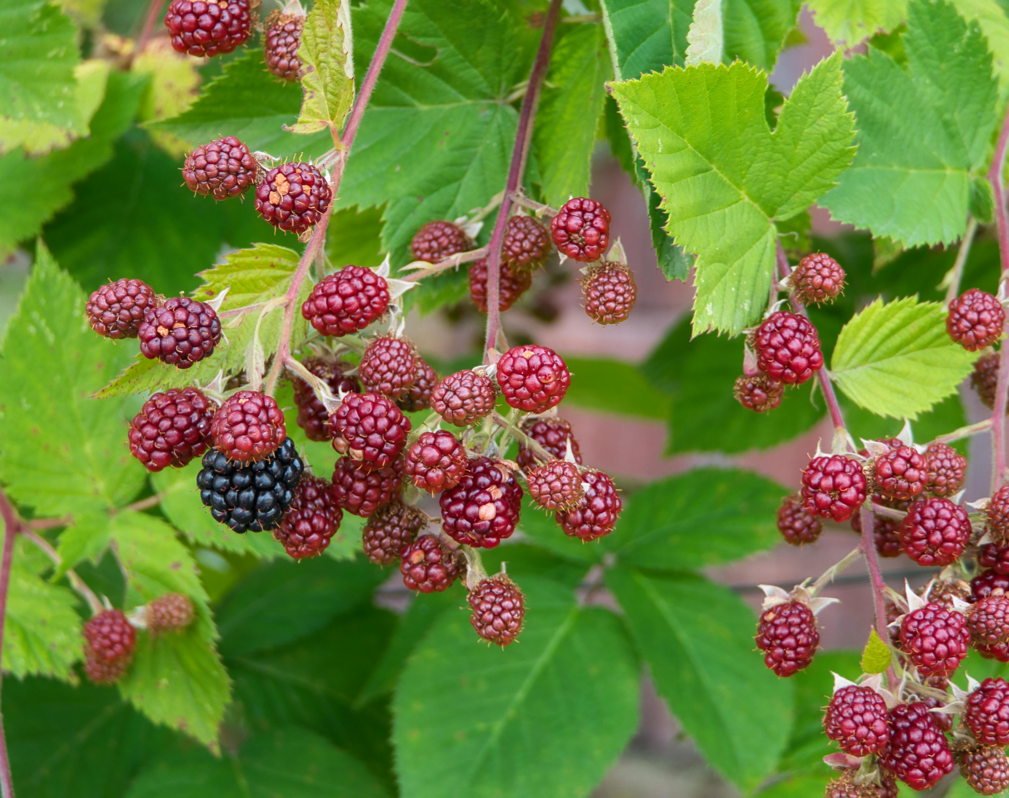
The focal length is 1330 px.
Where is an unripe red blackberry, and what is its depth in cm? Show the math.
Position in the image: (481, 504)
Edge pixels: (464, 543), (500, 465)
Size in pixels = √((500 - 464)² + (543 - 465)²) = 86 px
Actual size ≈ 1.7 cm
Depth = focal length × actual size / size in pixels = 1330 × 1.7 / 86 = 26.3 cm
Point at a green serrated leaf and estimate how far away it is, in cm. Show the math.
Position in the image: (735, 170)
Edge pixels: (725, 330), (742, 63)
Size in pixels = √((742 - 725)² + (330 - 63)²) = 268 px
Actual size ≈ 5.6 cm
Depth = focal length × actual size / size in pixels = 1330 × 5.6 / 268 = 27.8 cm
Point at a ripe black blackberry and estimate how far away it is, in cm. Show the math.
Position in the image: (250, 488)
Edge pixels: (200, 499), (301, 476)
Size in pixels = √((301 - 200)² + (499 - 476)²) = 104 px
Actual size ≈ 2.0 cm
Depth = focal length × actual size / size in pixels = 1330 × 2.0 / 104 = 25.6 cm
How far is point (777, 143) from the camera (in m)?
0.28
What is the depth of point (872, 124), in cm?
32.3
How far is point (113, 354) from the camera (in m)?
0.36
